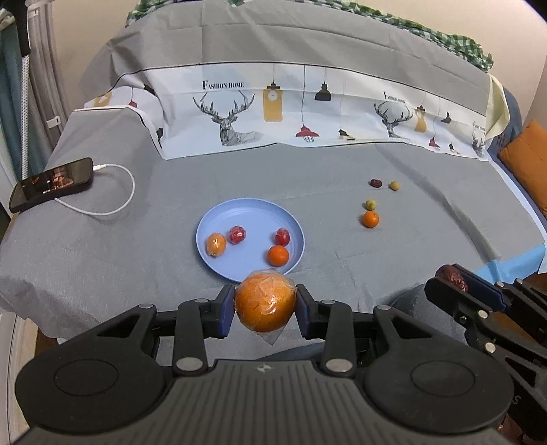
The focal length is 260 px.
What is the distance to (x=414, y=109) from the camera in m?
0.79

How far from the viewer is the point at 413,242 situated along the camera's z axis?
1.684 ft

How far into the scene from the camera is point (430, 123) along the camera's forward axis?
2.728 feet

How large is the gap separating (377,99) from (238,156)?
54.4 centimetres

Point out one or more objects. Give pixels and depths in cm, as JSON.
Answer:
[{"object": "phone", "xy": [51, 183], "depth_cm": 28.7}, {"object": "blue plate", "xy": [239, 214], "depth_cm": 51.0}, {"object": "grey sheet", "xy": [342, 164], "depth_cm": 68.0}, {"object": "dark date", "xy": [375, 182], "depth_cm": 63.3}]

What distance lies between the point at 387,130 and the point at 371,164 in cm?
26.2

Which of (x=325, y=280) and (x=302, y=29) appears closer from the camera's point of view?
(x=325, y=280)

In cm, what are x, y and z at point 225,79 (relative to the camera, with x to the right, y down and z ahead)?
(-12.1, -44.4, 66.0)

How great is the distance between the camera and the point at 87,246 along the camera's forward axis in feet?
0.92

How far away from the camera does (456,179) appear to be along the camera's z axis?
72.0 cm

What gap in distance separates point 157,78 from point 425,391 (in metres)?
0.79

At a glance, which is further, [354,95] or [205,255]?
[354,95]

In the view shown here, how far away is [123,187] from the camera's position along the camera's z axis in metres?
0.37

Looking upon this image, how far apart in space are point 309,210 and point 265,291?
439mm

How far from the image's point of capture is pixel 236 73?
2.153ft

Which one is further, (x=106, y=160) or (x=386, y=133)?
(x=386, y=133)

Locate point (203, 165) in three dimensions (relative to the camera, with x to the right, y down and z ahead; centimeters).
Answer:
(-16.0, -16.0, 62.3)

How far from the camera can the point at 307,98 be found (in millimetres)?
733
